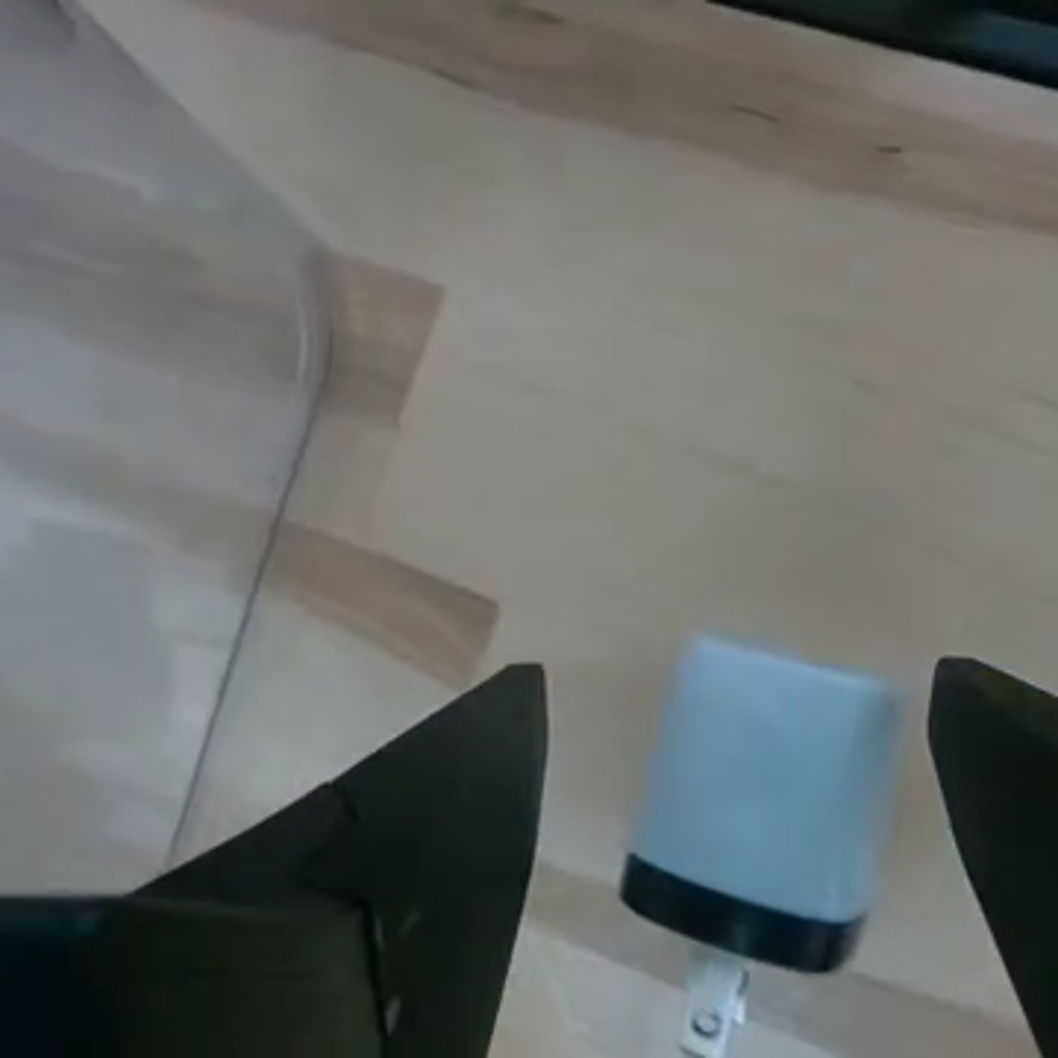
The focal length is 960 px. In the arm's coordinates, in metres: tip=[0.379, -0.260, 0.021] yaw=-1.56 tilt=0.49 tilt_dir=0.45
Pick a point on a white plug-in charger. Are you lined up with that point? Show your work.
White plug-in charger: at (762, 800)
Spot straight below the gripper: (757, 700)
Error right in the image ≈ 0.000 m
Error up in the image ≈ -0.011 m
Image right, in the arm's axes = (cos(yaw), sin(yaw)) = (cos(-1.56), sin(-1.56)) = (0.011, -1.000)
Image up, in the arm's axes = (-sin(yaw), cos(yaw)) = (1.000, 0.011)
Move = error right × image right + error up × image up = 0.000 × (0.011, -1.000) + (-0.011) × (1.000, 0.011) = (-0.011, 0.000) m
Goal = tip + move = (0.379, -0.260) + (-0.011, 0.000) = (0.368, -0.260) m
Distance to move = √((-0.011)² + 0.000²) = 0.011 m
Lined up (within 0.02 m)? 0.011 < 0.02, so yes
